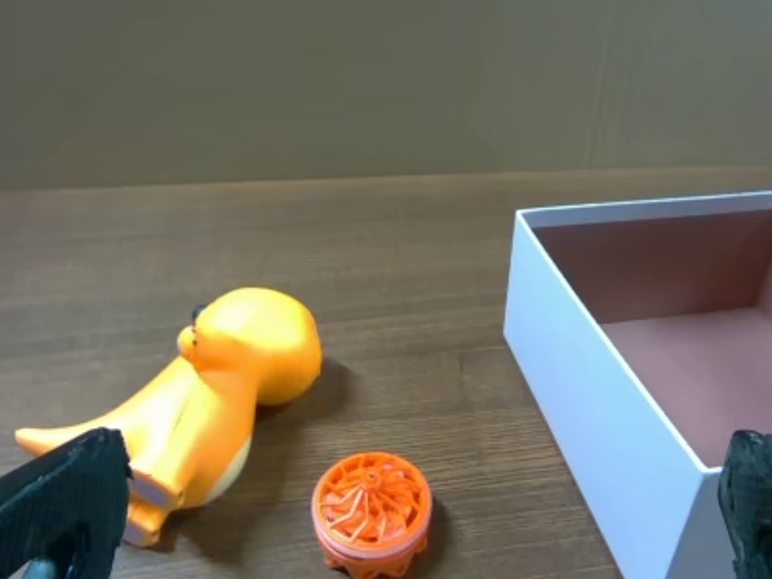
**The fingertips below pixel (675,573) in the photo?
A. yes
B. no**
B

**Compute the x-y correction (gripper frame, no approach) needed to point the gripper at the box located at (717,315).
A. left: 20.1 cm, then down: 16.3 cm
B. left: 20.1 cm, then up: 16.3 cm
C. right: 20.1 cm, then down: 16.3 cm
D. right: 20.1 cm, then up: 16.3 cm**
C

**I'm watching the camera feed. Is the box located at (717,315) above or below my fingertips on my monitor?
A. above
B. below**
A

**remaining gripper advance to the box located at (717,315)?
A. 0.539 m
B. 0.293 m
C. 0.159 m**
B

